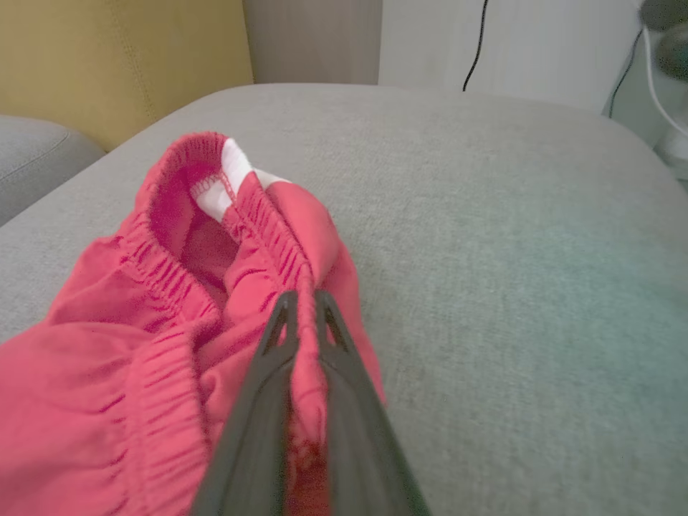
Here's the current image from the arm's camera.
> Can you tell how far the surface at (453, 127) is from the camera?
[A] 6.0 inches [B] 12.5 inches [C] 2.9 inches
[B]
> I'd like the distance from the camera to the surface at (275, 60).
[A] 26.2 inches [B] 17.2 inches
[A]
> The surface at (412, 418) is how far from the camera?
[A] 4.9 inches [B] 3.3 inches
[A]
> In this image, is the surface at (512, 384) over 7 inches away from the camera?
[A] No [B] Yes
[A]
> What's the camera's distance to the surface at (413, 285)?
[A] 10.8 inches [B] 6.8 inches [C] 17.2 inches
[B]
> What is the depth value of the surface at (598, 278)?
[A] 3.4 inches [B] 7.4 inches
[B]
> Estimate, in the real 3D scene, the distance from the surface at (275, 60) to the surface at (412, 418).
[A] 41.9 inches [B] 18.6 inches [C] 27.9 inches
[C]
